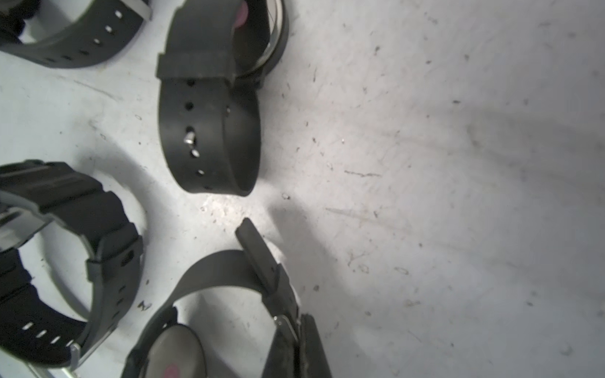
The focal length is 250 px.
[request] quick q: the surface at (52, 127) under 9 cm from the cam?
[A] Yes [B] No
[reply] B
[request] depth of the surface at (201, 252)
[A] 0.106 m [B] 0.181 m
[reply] A
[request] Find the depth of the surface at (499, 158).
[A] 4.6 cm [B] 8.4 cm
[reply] B
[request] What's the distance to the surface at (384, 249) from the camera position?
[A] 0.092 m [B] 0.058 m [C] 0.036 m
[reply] A
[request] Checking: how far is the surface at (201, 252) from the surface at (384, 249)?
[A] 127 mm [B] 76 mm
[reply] B
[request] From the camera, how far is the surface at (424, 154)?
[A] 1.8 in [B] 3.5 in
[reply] B
